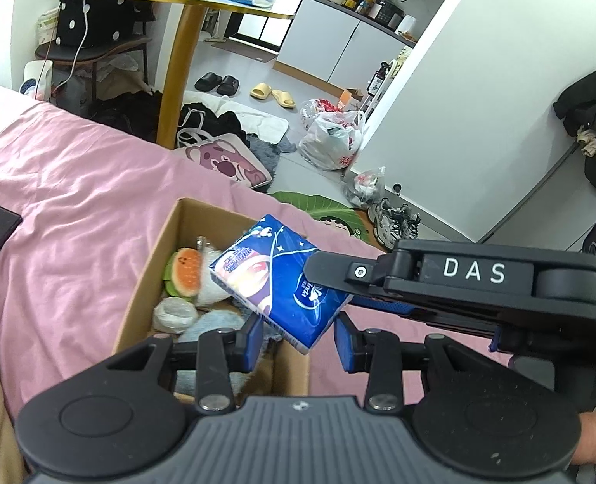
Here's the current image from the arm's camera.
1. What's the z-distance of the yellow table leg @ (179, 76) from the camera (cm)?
71.8 centimeters.
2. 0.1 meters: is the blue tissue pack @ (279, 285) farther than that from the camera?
Yes.
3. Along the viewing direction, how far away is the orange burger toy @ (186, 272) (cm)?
28.3 centimeters.
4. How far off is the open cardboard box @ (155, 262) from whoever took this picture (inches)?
9.4 inches.
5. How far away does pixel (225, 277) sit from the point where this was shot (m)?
0.136 meters.
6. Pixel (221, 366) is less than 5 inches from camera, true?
Yes.
